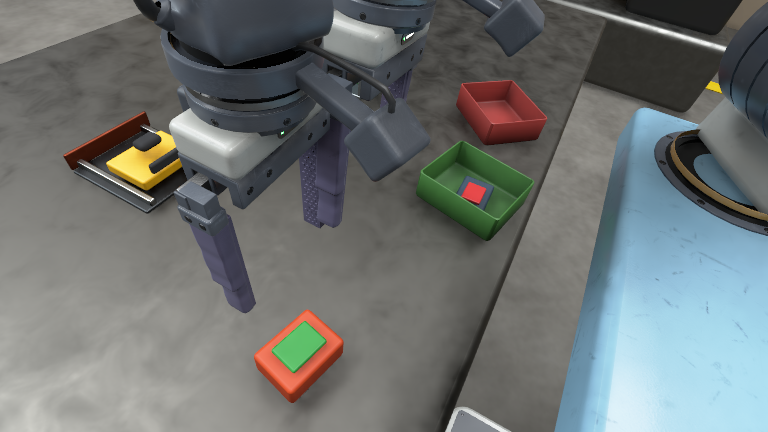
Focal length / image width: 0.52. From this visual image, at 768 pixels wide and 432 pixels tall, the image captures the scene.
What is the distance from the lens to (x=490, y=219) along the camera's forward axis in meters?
0.577

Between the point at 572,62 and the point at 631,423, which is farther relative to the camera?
the point at 572,62

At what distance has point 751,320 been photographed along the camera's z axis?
0.254 meters

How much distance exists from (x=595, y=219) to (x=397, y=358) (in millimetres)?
1756

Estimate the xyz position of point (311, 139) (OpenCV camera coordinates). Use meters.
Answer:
(-0.043, -0.045, 0.242)

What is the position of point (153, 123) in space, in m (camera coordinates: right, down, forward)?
(-0.398, -0.160, 0.708)

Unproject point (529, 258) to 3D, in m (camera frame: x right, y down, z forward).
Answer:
(0.610, 0.178, 1.721)

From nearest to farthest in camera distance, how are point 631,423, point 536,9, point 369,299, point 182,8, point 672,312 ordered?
point 182,8, point 631,423, point 536,9, point 672,312, point 369,299

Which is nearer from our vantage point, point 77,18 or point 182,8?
point 182,8

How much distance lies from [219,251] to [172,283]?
33.5cm

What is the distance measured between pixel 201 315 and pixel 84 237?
0.676 ft

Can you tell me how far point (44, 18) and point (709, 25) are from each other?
408.7 cm

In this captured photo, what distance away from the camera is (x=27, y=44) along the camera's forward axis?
2.405 metres

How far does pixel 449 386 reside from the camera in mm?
458

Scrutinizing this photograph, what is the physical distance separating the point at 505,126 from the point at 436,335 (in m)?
0.424

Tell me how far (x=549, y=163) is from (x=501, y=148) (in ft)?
0.301

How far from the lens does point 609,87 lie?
2774 mm

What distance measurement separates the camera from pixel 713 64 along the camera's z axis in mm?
2426

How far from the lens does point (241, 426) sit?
40.9 cm

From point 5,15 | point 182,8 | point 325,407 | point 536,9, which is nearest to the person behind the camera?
point 182,8

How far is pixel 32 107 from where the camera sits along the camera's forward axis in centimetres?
70.2

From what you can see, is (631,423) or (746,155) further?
(746,155)

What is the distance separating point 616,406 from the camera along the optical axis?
208 mm
